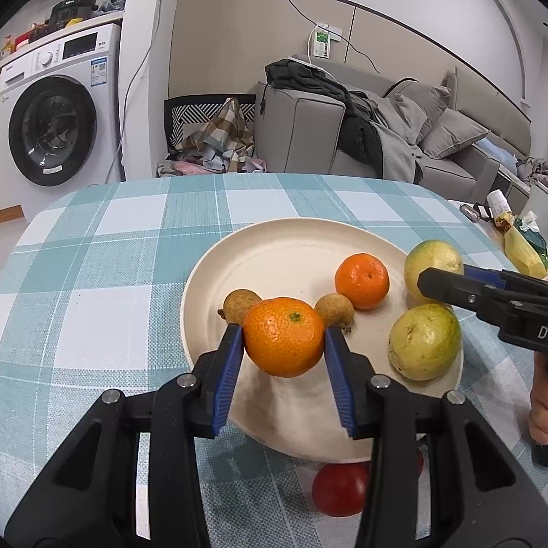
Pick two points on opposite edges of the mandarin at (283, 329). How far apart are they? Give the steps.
Physical size: about 3.8 cm
Opposite edges: (283, 297), (283, 377)
Size in the image = 377 - 297 = 80 px
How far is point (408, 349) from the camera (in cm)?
12.8
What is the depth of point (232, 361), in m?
0.10
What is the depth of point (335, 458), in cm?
9.1
